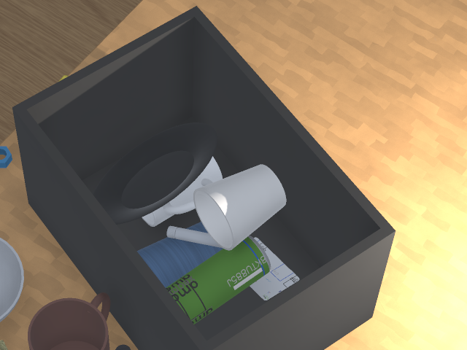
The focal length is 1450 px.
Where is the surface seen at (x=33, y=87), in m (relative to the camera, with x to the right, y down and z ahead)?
(-0.407, -0.178, 2.949)

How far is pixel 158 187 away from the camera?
68.59 inches

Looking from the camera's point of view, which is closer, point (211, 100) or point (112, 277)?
point (112, 277)

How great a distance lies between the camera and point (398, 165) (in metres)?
1.901

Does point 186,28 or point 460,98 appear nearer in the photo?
point 186,28

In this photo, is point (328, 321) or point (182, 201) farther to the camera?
point (182, 201)

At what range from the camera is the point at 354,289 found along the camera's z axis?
165.9cm

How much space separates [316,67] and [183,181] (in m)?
0.353

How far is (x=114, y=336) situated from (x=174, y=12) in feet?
1.646

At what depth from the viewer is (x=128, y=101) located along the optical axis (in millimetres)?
1793

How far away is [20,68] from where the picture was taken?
9.753 feet

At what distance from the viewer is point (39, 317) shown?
1652 mm

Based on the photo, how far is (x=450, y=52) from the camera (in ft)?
6.562

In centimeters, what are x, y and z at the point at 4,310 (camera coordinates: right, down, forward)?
(-27.7, 16.4, 175.2)

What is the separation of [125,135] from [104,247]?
0.255m

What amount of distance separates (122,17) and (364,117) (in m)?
1.211

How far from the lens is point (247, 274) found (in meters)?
1.664
